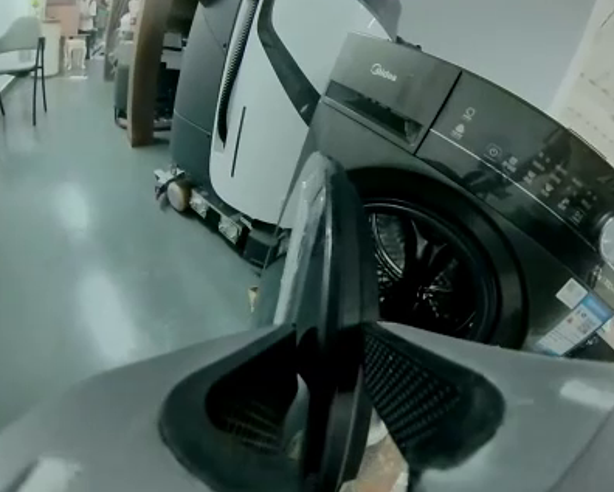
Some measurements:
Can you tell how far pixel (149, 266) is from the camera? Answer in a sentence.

Pixel (149, 266) sits about 80.6 cm away.

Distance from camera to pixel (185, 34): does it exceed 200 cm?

no

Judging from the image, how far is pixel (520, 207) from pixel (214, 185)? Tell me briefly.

Close to 83.3 cm.

